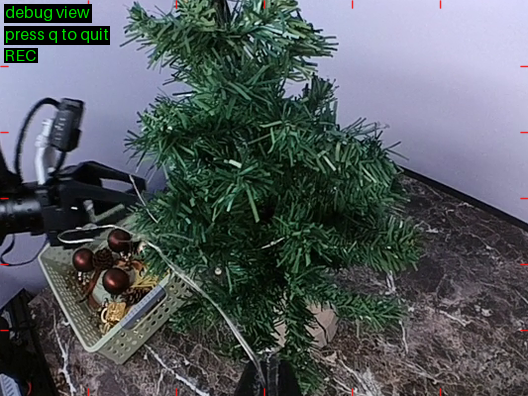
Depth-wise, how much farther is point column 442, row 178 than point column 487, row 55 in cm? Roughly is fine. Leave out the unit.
20

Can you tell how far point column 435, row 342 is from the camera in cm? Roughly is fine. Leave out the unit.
37

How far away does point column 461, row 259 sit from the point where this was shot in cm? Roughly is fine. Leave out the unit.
44

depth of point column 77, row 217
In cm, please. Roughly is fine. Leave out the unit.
29

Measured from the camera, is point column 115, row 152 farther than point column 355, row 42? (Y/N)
Y

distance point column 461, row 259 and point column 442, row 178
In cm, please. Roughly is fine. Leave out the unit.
18

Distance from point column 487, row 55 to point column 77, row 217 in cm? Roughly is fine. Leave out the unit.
53

